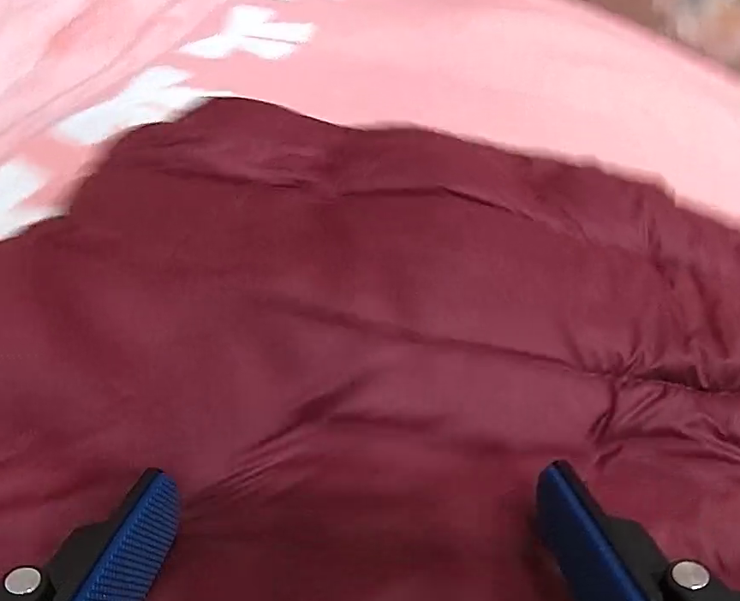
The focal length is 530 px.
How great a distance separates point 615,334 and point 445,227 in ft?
0.216

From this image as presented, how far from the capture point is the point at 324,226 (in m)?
0.175

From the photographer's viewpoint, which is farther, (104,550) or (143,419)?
(143,419)

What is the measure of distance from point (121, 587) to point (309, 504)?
0.050 m

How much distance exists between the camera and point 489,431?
0.446 feet

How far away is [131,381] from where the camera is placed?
12.7 centimetres

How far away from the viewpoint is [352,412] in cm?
13.5

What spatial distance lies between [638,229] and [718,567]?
13.6cm

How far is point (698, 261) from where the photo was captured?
0.633 ft

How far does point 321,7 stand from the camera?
0.461m

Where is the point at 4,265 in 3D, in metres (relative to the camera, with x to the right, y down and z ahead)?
(-0.116, -0.012, 0.139)

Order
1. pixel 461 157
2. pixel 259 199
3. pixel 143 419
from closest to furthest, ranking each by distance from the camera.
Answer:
pixel 143 419 < pixel 259 199 < pixel 461 157

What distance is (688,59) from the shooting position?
0.517 metres

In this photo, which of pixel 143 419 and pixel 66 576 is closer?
pixel 66 576

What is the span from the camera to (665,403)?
14.8 cm

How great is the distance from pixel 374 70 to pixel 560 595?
0.380 m

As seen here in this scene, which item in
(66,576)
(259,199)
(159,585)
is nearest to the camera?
(66,576)

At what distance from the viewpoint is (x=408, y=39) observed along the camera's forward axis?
42.8 centimetres

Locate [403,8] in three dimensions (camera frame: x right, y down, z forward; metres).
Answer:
(0.035, -0.292, 0.471)

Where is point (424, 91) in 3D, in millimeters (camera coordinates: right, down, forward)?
(41, -156, 372)

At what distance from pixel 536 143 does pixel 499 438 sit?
262 millimetres

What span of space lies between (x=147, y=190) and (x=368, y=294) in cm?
9.3

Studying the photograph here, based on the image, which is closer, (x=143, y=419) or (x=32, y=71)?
(x=143, y=419)
